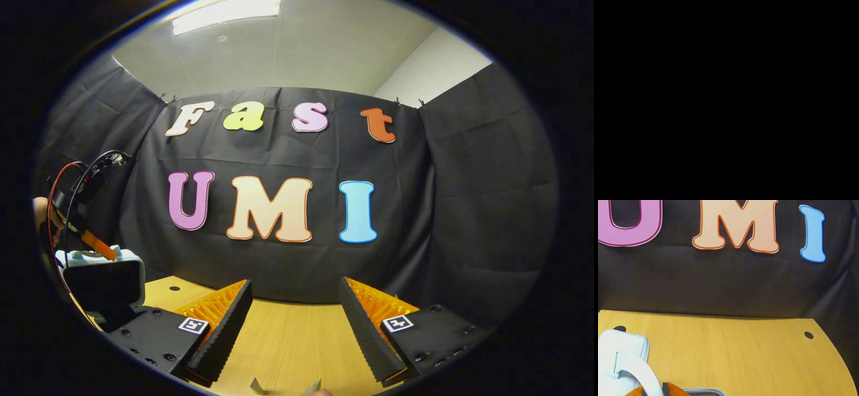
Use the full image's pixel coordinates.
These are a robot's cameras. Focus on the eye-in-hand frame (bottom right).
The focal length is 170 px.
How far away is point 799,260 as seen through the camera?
67.4cm

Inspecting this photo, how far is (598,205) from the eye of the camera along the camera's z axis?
0.354m

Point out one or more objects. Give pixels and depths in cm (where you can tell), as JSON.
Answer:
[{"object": "pale blue suitcase", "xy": [600, 380]}, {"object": "wooden table", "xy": [743, 353], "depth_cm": 56.5}]

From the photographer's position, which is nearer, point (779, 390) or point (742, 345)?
point (779, 390)

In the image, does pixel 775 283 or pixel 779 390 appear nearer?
pixel 779 390

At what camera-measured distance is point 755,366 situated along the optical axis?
1.713 feet

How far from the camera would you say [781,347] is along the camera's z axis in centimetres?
63.4

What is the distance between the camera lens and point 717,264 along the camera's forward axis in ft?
1.937

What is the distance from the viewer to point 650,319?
2.024 feet

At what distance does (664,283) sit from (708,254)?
199 millimetres

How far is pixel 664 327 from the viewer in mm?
593

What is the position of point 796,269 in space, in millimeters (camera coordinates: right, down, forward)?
(303, -135, 693)

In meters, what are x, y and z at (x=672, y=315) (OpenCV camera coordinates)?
(-0.228, 0.081, 0.671)

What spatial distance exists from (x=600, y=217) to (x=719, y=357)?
25.70 inches

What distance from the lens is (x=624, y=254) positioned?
0.482 metres

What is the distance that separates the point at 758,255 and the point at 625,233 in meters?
0.460

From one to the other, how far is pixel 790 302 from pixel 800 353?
0.258 meters

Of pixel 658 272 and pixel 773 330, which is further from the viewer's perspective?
pixel 773 330
